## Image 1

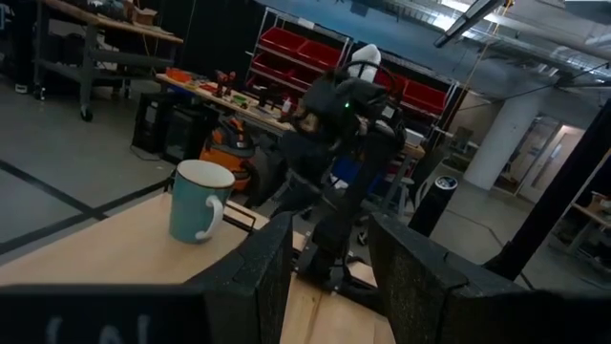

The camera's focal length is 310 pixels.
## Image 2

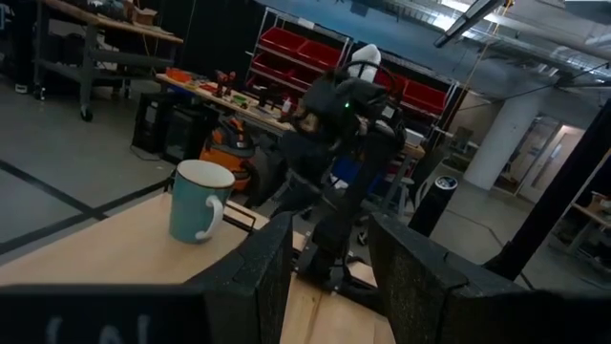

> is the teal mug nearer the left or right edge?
Left.
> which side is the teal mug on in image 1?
Left.
